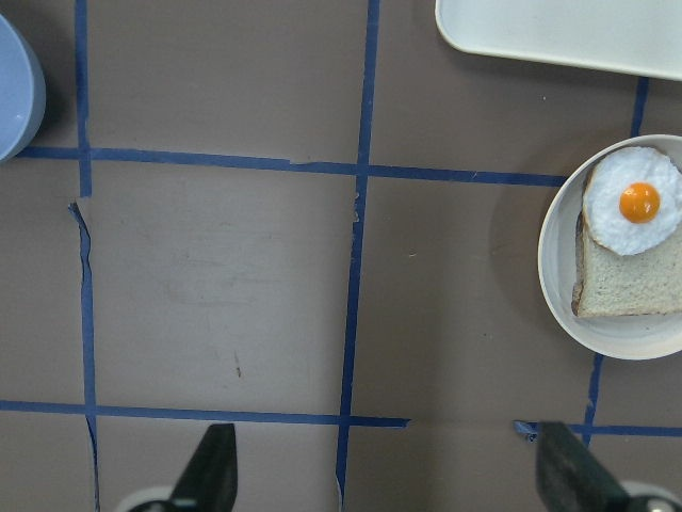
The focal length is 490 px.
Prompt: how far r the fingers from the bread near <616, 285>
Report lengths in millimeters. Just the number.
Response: 366

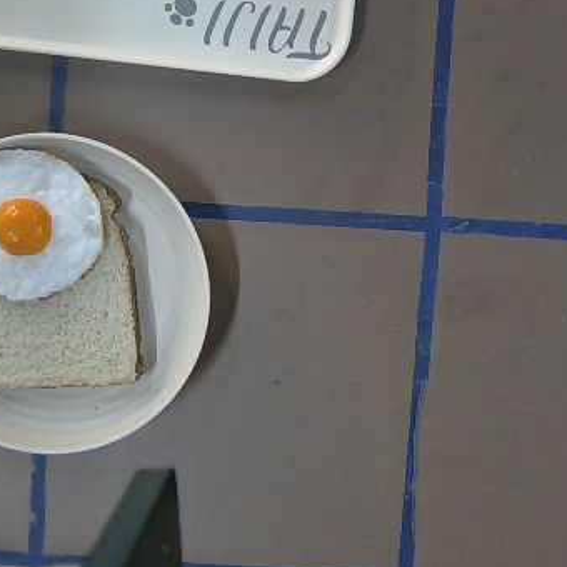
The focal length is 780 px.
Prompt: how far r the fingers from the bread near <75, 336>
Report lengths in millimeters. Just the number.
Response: 373

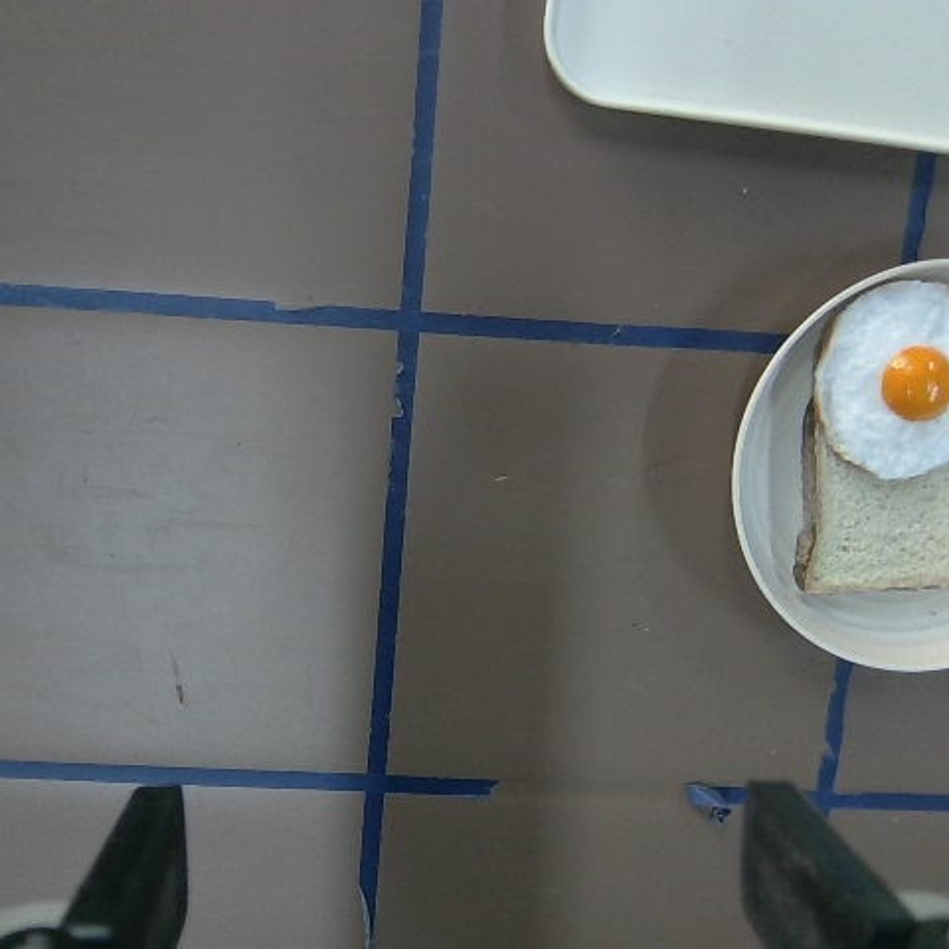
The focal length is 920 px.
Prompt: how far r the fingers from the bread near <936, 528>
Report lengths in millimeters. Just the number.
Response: 387

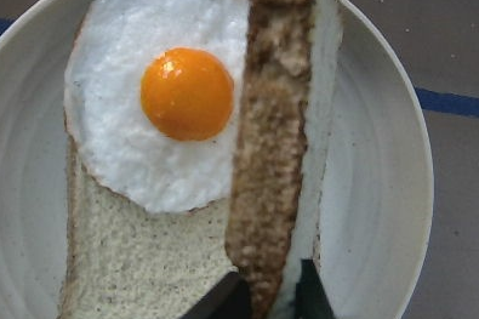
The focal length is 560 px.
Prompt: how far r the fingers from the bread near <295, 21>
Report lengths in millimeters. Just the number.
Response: 80

